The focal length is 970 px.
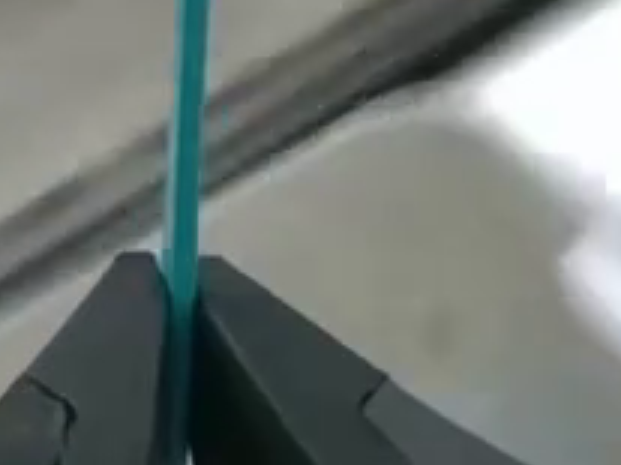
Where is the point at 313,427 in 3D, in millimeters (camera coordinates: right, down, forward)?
(0, 13, 70)

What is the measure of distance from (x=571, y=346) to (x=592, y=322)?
0.013 metres

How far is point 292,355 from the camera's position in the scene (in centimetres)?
8.1

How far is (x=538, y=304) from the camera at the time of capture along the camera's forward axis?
0.230 metres

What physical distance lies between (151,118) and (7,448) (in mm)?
1688

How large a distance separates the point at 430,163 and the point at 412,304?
0.049 metres

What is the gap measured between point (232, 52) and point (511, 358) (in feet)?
5.350

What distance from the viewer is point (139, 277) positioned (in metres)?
0.097

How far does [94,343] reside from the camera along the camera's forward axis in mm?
80

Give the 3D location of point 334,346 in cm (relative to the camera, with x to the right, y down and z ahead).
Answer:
(0.1, 0.9, 8.4)

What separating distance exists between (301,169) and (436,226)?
3.6 centimetres

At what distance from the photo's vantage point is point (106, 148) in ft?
5.555

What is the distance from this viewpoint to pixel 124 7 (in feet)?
6.561

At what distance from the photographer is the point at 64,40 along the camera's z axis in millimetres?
1975

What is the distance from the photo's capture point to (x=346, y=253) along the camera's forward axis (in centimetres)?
24.1

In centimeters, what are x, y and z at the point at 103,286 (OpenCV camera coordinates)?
(-2.0, 0.5, 9.3)

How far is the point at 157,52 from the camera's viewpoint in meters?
1.851
